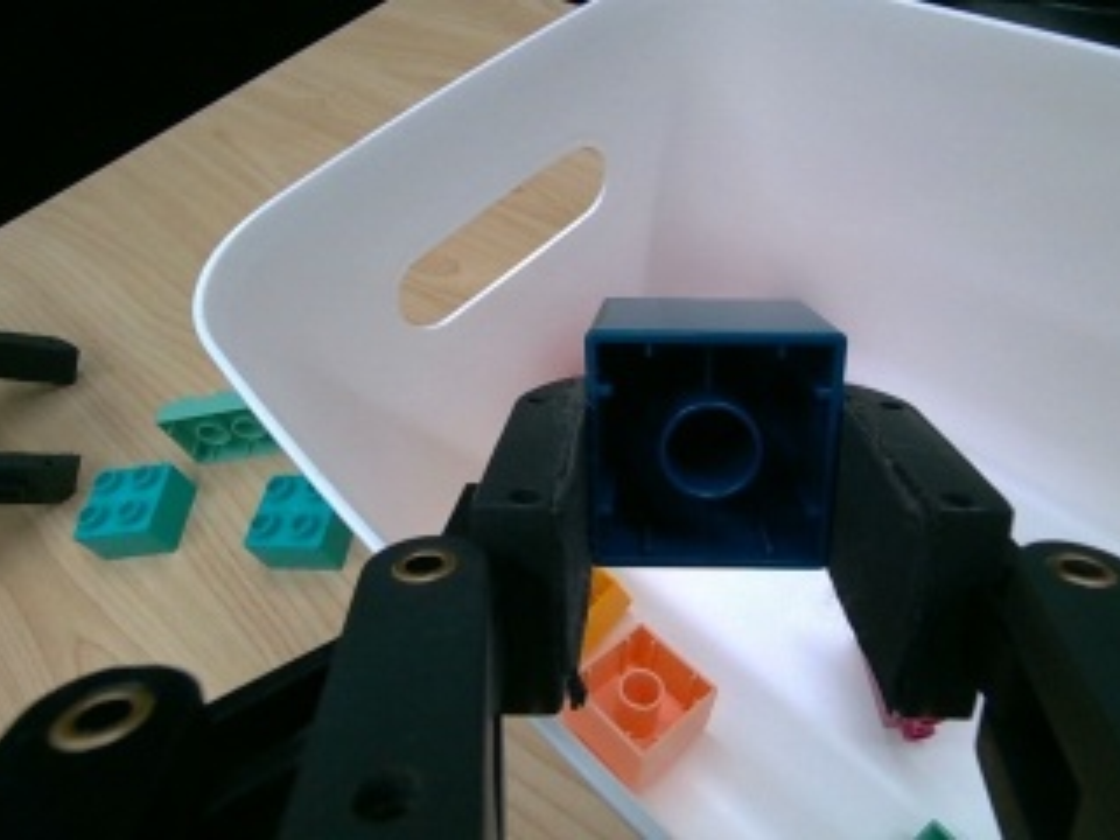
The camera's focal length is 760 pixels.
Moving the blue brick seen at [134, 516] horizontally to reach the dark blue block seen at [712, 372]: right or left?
right
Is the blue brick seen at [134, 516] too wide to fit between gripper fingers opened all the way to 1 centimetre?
yes
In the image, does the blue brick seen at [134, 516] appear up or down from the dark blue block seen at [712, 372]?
down
